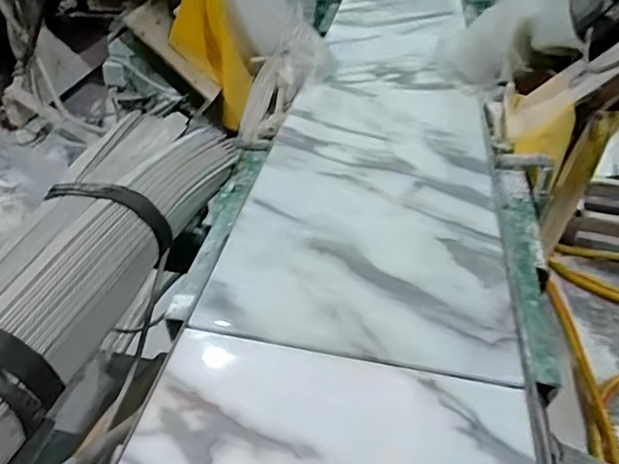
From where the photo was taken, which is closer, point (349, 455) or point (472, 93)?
point (349, 455)

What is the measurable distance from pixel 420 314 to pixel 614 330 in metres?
1.309

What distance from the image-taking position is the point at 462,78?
141.6cm

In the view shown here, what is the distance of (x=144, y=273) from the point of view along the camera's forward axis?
1025mm

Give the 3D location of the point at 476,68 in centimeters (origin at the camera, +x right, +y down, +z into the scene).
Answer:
(42.0, -42.0, 138.9)

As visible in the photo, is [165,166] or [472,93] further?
[472,93]

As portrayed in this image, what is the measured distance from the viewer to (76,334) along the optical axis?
0.862 m

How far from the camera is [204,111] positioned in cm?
137.2

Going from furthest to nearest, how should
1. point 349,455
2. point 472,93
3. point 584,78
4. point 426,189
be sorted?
point 472,93, point 584,78, point 426,189, point 349,455

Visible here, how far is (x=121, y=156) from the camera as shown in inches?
44.60

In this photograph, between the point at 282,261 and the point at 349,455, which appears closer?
the point at 349,455

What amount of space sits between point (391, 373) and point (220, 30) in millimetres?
1014

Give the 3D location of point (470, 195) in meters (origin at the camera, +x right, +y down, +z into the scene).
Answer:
(0.296, -0.069, 1.015)

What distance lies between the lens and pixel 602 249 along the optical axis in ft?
6.842

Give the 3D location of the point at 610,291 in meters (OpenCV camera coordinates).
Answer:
(1.054, 0.213, 1.975)

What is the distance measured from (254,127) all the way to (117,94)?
993 millimetres

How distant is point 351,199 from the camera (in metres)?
0.997

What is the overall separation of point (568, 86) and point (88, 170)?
42.71 inches

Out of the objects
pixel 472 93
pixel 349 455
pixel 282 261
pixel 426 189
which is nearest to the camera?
pixel 349 455

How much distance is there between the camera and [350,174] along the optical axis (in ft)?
3.504

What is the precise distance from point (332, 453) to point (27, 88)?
8.348 ft

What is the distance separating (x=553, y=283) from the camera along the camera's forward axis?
1.883 meters

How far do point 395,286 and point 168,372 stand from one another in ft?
1.197
